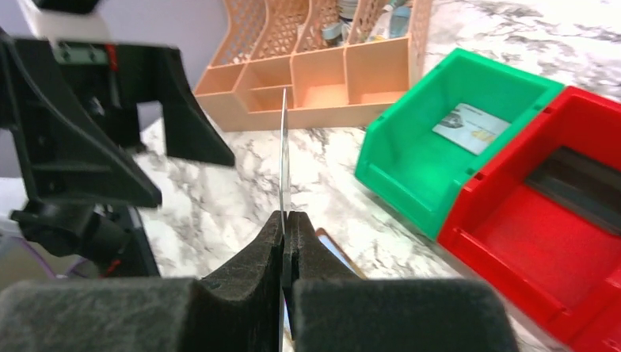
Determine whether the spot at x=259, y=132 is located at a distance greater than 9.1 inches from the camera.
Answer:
Yes.
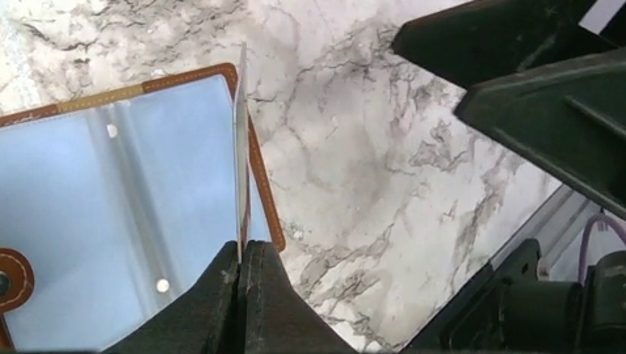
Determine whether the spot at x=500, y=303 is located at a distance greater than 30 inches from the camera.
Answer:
No.
